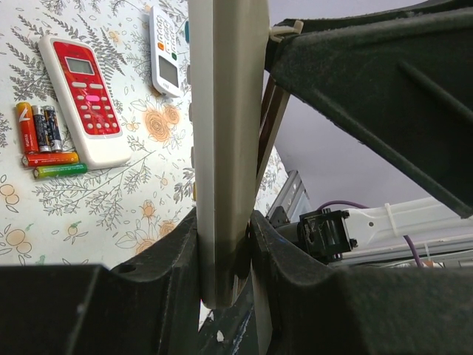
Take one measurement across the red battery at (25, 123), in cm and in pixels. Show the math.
Physical size: about 4.4 cm
Endpoints: (22, 102), (31, 153)
Size in the image = sqrt((31 - 22)^2 + (153 - 102)^2) = 52 px
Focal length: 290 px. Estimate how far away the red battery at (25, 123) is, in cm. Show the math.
Distance from the camera = focal length * physical size / size in the image = 290 * 4.4 / 52 = 24.5 cm
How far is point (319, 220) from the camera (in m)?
0.473
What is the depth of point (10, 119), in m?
0.234
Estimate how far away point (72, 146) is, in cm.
27.3
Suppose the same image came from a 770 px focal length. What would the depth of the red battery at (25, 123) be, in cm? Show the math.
Distance from the camera = focal length * physical size / size in the image = 770 * 4.4 / 52 = 65.2 cm
